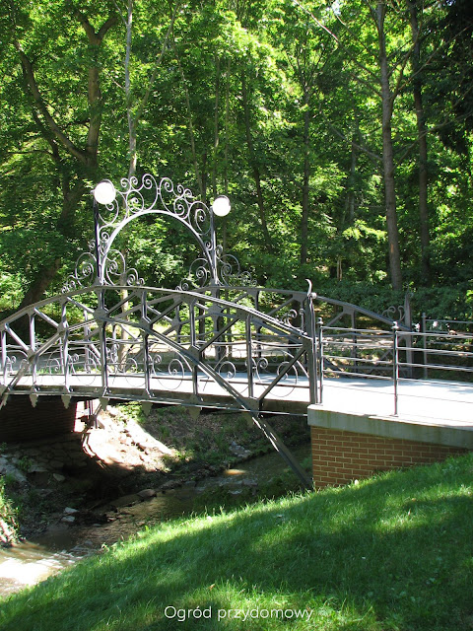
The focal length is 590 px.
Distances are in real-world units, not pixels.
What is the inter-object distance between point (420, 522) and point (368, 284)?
426 inches

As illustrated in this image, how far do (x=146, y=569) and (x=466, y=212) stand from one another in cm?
1584

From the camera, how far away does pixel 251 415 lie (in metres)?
7.59

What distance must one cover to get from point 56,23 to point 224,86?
5.61m

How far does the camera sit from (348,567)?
3.88 metres

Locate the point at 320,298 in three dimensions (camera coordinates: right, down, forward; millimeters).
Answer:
(1403, -287, 9836)

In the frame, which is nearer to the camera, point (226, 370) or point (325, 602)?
point (325, 602)

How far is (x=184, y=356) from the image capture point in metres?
8.10

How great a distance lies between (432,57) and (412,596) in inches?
524

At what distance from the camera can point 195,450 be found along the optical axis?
14.2 metres

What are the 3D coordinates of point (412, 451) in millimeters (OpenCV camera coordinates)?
(1860, 1433, 6246)

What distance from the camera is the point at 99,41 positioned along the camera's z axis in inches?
688

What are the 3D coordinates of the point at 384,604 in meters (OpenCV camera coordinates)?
(0.86, 1.67, 3.42)

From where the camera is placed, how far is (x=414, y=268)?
16.0 m

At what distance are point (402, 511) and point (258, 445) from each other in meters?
10.7

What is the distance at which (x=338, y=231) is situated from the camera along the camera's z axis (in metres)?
20.4

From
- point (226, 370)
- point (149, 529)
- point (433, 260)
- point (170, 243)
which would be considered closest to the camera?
point (149, 529)

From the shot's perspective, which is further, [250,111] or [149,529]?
[250,111]

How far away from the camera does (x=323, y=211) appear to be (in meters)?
20.0

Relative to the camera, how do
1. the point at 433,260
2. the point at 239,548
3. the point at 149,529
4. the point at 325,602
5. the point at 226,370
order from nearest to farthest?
the point at 325,602, the point at 239,548, the point at 149,529, the point at 226,370, the point at 433,260

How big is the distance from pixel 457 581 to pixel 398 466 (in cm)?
283

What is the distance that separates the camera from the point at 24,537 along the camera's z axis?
962 centimetres

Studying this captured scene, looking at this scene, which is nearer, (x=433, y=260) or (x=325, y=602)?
(x=325, y=602)
